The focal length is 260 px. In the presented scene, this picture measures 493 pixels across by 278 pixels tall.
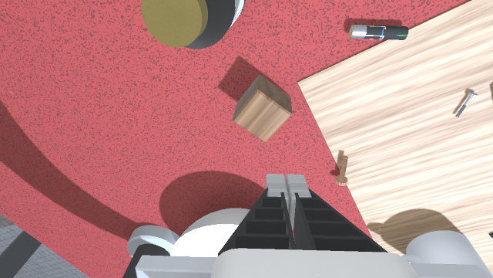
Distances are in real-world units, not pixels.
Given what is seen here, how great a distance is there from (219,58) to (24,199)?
39.5 cm

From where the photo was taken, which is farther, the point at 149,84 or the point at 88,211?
the point at 88,211

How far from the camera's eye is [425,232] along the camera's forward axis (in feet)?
1.164

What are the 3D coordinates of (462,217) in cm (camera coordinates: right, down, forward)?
(27.5, 10.0, 33.2)

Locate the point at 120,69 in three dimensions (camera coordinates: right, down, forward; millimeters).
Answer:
(-129, -71, 267)

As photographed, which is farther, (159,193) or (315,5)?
(159,193)

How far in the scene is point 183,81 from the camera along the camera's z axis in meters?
0.268

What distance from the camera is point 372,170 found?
30.5cm

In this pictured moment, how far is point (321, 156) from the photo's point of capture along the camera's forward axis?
30.3 centimetres

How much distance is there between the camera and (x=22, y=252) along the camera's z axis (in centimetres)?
163.1

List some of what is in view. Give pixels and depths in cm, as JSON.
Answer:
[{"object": "block", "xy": [262, 109], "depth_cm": 23.2}, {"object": "bolt", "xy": [342, 176], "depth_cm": 30.2}, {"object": "battery", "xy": [378, 31], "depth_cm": 21.3}, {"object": "bottle", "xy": [190, 21], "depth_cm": 12.7}]

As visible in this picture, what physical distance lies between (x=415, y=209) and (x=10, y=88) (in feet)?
1.657

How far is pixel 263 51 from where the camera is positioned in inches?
9.56

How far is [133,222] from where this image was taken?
411 mm

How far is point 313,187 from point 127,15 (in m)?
0.276

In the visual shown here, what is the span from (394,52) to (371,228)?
0.242 metres

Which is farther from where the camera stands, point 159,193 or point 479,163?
point 159,193

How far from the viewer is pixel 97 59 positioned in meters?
0.264
